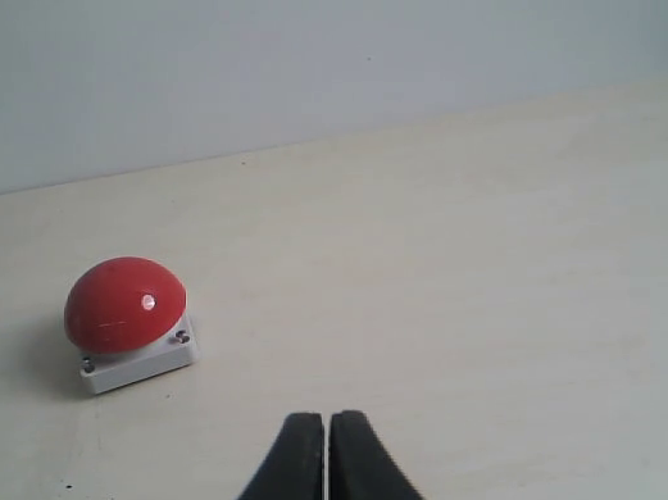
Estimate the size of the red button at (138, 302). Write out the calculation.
Real size ≈ 8.3 cm
Opposite edges: (66, 310), (185, 298)
Size in the image = √((185 - 66)² + (310 - 298)²) = 120 px
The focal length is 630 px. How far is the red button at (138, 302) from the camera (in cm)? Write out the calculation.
Depth = focal length · real size / size in the image = 630 · 8.3 / 120 = 43.6 cm
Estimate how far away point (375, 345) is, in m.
0.469
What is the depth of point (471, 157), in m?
0.635
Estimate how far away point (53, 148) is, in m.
0.682
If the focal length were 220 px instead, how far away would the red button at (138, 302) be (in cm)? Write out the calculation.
Depth = focal length · real size / size in the image = 220 · 8.3 / 120 = 15.2 cm
